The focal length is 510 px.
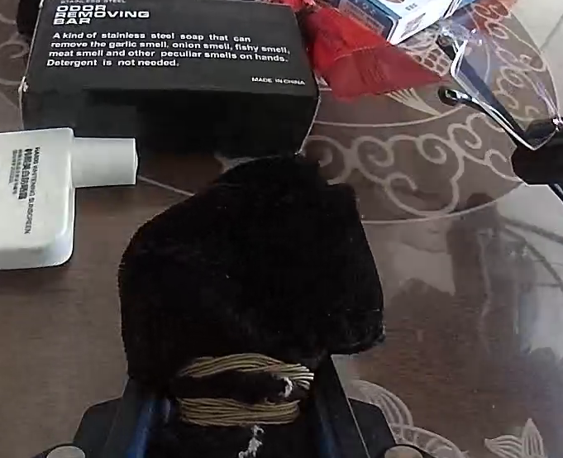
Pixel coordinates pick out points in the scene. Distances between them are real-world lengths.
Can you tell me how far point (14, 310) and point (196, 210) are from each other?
0.072 m

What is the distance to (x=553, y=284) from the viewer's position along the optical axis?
0.651 feet

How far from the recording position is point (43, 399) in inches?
5.03

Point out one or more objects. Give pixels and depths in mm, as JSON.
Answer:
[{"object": "black box", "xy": [171, 65], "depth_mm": 161}]

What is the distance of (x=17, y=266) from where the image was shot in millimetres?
137

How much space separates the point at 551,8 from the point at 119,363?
43.2cm

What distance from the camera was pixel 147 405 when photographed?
0.311ft

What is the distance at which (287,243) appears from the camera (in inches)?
4.51

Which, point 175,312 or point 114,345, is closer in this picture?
point 175,312

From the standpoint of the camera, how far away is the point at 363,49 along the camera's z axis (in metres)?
0.155

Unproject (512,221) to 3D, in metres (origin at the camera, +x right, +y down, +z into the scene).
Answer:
(0.104, -0.003, 0.211)

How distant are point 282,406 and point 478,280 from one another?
0.117m

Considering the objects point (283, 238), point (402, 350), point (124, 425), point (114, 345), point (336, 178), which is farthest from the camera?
point (336, 178)

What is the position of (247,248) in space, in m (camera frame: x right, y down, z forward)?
(-0.007, 0.004, 0.111)

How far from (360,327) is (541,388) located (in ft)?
0.355

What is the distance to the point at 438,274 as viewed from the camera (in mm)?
185

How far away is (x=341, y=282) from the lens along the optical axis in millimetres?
112

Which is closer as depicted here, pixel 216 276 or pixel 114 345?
pixel 216 276
